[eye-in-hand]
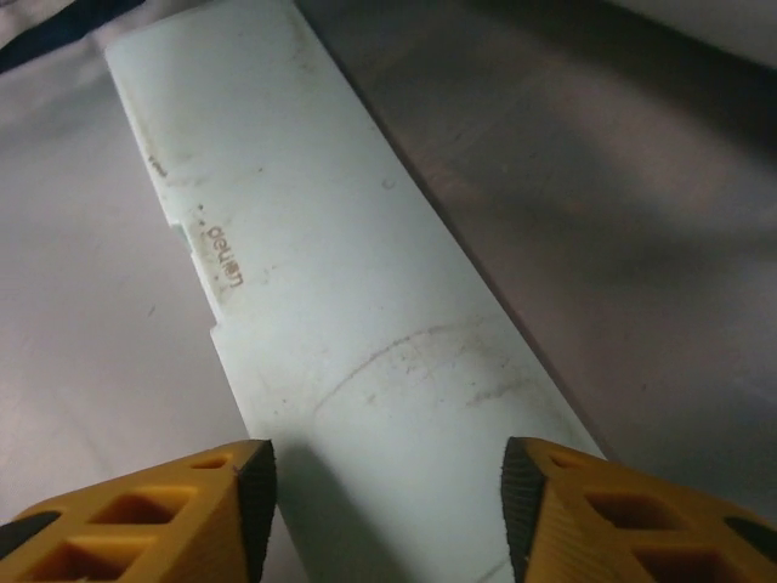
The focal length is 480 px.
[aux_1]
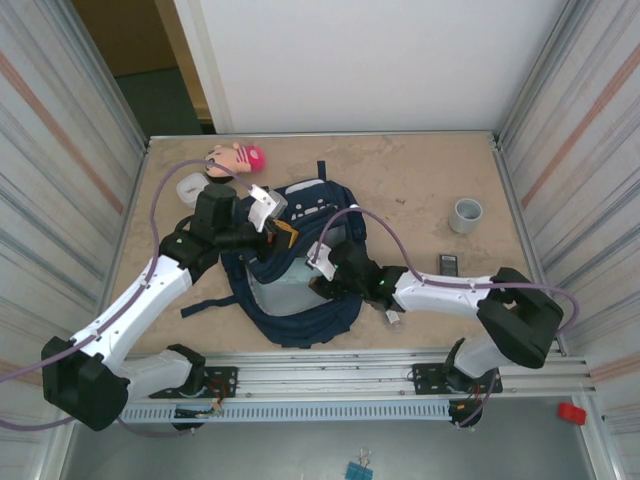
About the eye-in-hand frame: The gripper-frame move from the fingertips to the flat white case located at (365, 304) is 6 millimeters left, 20 millimeters up and 28 millimeters forward.
